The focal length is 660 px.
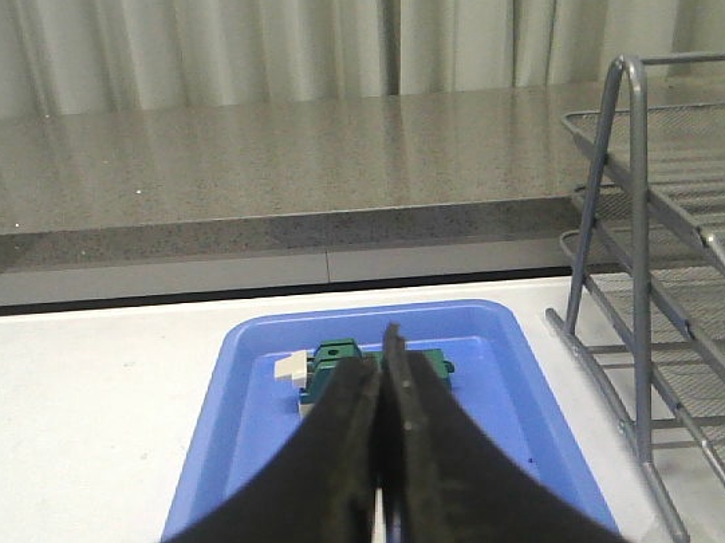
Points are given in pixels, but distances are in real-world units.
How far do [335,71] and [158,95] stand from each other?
0.343m

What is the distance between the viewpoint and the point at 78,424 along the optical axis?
558 millimetres

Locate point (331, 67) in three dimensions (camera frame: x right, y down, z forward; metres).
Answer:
(-0.061, -0.404, 1.292)

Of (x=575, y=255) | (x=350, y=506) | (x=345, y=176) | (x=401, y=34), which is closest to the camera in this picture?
(x=350, y=506)

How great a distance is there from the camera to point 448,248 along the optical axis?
0.716 metres

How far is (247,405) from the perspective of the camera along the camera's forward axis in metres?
0.552

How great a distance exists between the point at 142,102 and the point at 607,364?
1.013 m

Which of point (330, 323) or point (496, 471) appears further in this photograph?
point (330, 323)

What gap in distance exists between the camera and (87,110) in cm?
126.6

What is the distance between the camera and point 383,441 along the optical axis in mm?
107

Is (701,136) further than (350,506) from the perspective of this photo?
Yes

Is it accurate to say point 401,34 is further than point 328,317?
Yes

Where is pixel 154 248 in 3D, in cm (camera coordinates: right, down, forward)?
(-22.2, -2.5, 71.0)

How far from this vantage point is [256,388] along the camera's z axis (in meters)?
0.575

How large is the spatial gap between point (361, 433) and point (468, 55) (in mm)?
1262

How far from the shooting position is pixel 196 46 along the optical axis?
1.240 meters

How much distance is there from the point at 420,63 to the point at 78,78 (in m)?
0.645

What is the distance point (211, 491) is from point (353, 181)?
1.416 feet

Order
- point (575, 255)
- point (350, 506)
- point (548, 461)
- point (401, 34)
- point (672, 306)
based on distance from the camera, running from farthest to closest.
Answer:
point (401, 34) > point (575, 255) > point (548, 461) > point (672, 306) > point (350, 506)

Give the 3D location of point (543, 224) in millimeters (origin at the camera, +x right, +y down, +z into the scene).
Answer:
(194, -50, 700)

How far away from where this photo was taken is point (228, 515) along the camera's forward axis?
0.069 metres

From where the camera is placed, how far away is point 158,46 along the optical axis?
4.031 feet

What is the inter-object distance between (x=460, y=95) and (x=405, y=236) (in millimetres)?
609
